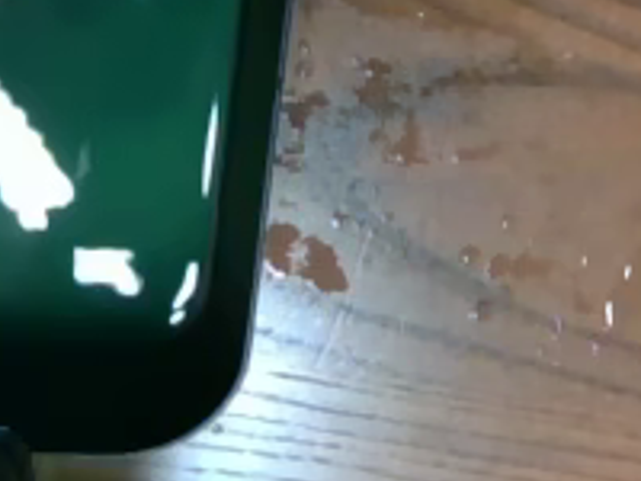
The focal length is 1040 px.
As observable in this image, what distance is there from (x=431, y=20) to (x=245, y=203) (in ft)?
0.19

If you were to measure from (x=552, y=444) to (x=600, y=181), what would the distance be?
3.10 inches

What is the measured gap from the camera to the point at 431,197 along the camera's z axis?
25.5cm

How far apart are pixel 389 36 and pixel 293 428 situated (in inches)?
4.14

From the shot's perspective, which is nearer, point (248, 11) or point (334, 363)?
point (248, 11)

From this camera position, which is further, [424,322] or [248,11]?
[424,322]

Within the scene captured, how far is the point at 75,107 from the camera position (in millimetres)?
232

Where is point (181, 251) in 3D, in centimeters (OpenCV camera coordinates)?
(-3.1, 0.2, 24.9)

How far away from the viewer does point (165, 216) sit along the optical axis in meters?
0.24

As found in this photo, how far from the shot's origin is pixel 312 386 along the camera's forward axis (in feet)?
0.90

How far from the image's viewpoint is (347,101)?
24.2cm

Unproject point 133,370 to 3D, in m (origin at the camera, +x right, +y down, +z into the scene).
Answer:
(-0.042, 0.029, 0.254)

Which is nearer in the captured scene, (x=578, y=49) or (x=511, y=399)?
(x=578, y=49)

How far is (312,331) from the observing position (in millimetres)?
266

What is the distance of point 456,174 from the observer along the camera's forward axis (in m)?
0.25

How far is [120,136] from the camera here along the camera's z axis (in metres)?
0.24

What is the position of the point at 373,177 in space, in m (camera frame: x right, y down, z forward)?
(0.013, -0.015, 0.251)

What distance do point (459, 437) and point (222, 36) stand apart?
0.13 m

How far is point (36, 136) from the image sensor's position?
0.23 m

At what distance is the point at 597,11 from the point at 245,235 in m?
0.10

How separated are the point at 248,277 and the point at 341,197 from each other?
34 mm
